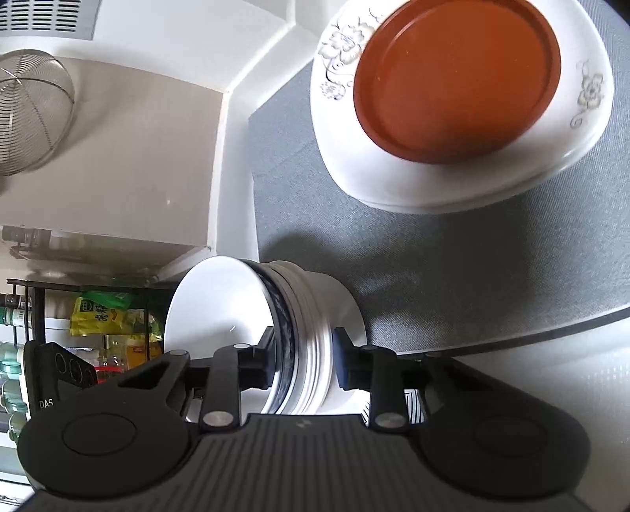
camera range to pixel (x=177, y=34) ... 22.9 centimeters.
pixel (x=321, y=89) depth (from camera) ... 21.0 centimeters.
range to pixel (x=108, y=61) ... 23.1 centimeters.
pixel (x=147, y=193) z distance from camera ... 27.3 centimeters.
line length pixel (x=109, y=340) to pixel (x=147, y=193) ... 42.5 centimeters.
more remote of pixel (x=173, y=168) and pixel (x=410, y=47) ... Pixel (x=173, y=168).
estimated depth of pixel (x=109, y=340) ... 51.2 centimeters.
